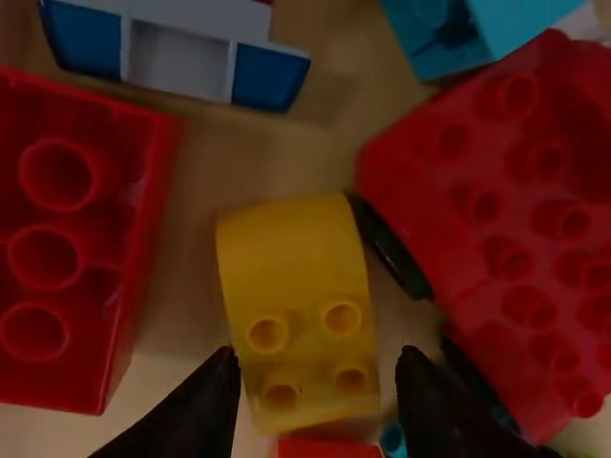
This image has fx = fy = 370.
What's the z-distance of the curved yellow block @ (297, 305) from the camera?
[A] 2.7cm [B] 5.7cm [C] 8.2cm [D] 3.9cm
[C] 8.2cm
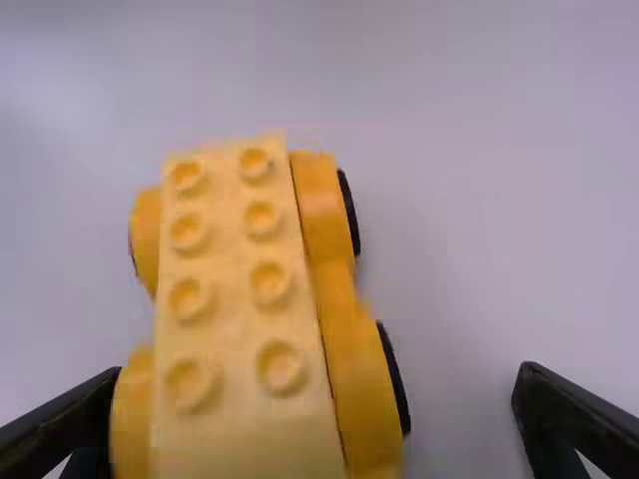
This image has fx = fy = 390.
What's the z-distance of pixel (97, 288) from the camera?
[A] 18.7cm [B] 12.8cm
[B] 12.8cm
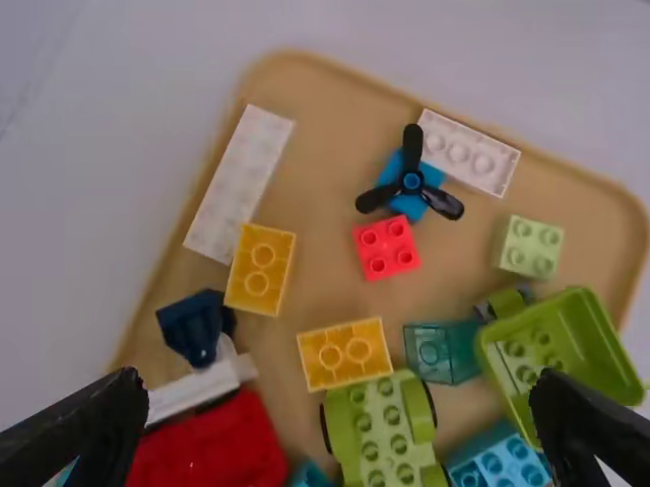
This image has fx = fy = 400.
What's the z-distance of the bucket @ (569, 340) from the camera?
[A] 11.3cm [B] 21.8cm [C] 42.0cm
[B] 21.8cm
